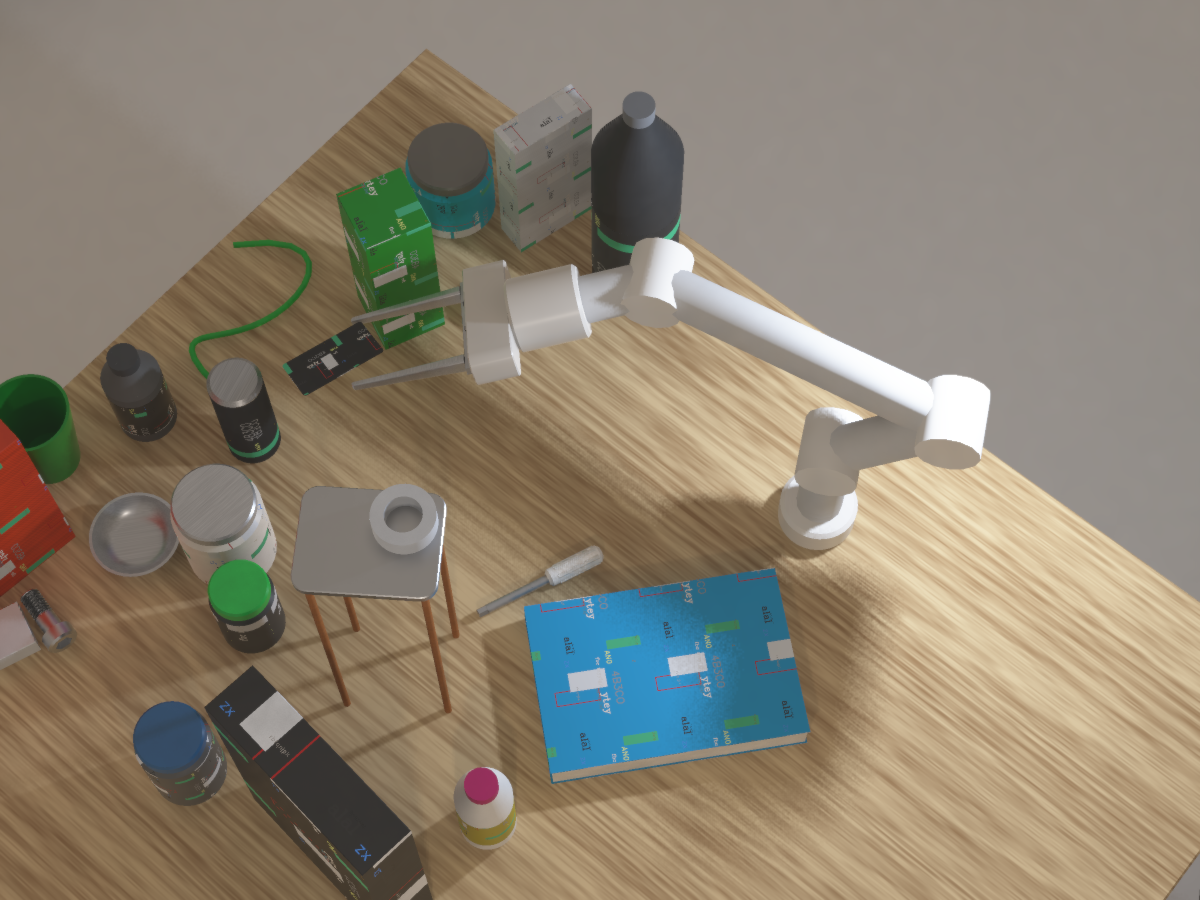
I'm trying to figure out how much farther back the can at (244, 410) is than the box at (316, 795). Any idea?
0.32 m
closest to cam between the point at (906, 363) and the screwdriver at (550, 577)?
the screwdriver at (550, 577)
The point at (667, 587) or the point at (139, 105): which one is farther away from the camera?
the point at (139, 105)
